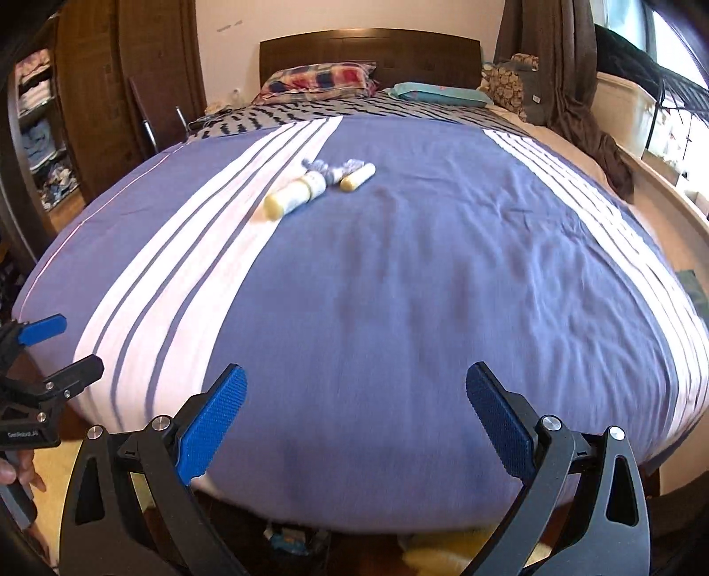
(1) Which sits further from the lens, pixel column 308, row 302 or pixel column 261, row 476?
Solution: pixel column 308, row 302
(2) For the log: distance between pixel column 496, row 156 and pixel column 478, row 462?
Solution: approximately 59.8 cm
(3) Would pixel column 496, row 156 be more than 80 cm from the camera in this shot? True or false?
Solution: false
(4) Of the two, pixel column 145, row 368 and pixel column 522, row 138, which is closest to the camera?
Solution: pixel column 145, row 368
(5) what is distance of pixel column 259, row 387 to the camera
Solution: approximately 16.0 cm
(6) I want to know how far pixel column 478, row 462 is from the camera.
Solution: approximately 12.8 cm
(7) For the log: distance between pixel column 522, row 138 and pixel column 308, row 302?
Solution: approximately 95.2 cm
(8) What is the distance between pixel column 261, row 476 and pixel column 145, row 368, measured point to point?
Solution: approximately 12.6 cm
